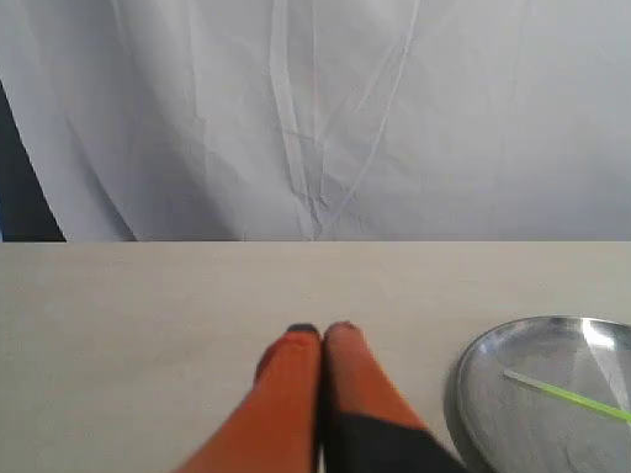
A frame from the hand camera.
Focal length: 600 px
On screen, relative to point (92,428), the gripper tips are higher.
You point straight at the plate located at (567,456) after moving 16.9 centimetres right and 23.7 centimetres down.
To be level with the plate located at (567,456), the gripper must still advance 23.2 centimetres.
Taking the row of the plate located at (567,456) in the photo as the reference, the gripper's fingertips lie above it.
